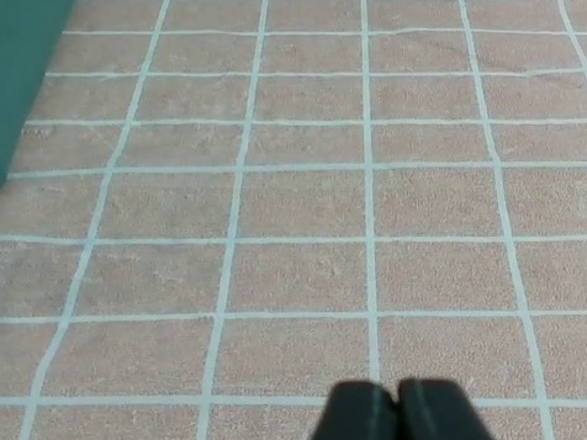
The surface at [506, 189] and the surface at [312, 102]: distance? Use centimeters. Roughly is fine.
9 centimeters

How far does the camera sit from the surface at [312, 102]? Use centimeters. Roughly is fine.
46 centimeters

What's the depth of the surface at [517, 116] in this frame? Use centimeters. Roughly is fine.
45 centimeters

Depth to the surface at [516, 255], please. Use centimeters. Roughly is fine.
38 centimeters

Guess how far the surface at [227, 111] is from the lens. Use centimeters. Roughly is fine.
45 centimeters

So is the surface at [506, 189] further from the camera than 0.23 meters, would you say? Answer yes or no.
Yes

